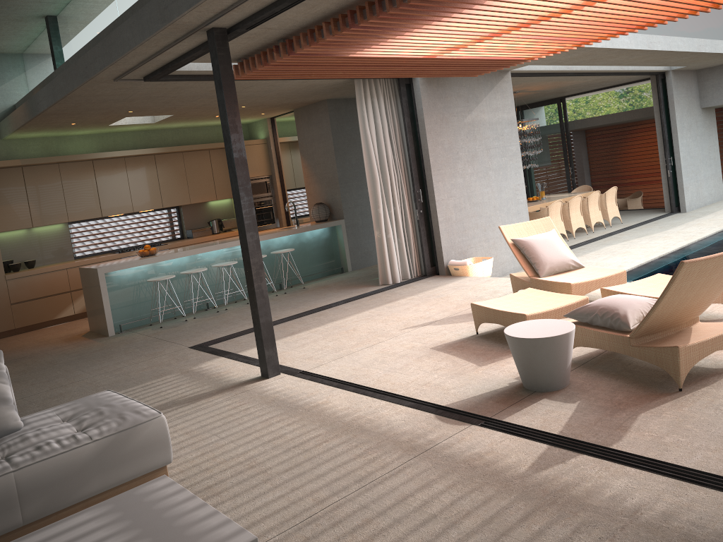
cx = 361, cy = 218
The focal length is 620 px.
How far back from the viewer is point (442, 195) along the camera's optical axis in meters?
9.08

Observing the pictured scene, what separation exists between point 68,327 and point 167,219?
295 centimetres

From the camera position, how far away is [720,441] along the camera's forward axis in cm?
317

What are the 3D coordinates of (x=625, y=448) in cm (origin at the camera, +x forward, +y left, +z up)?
(324, -137, -120)

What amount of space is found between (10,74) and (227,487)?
8.86m

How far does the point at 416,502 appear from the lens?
9.76 feet

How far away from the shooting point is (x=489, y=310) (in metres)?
5.51

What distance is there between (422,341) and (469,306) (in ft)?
4.21

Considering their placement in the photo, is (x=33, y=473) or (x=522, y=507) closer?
(x=522, y=507)

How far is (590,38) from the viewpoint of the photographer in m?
7.14

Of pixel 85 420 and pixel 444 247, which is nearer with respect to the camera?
pixel 85 420

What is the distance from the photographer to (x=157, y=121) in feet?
33.7

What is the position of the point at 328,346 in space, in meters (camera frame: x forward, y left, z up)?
(6.09, 0.32, -1.25)

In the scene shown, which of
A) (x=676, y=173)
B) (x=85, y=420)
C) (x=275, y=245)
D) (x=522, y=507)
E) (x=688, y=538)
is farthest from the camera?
(x=676, y=173)

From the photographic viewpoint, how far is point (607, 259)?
10.1m

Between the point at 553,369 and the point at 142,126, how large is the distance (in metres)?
8.57

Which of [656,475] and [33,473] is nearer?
[656,475]

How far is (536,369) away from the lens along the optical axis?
4128 millimetres

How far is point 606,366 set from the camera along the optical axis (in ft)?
14.6

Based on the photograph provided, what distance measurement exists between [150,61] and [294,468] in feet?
13.2

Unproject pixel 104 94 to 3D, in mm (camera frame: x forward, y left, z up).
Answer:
(7237, 2985, 1444)

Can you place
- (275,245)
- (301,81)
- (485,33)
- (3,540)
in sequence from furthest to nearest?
(275,245), (301,81), (485,33), (3,540)

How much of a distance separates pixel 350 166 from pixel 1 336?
5956mm
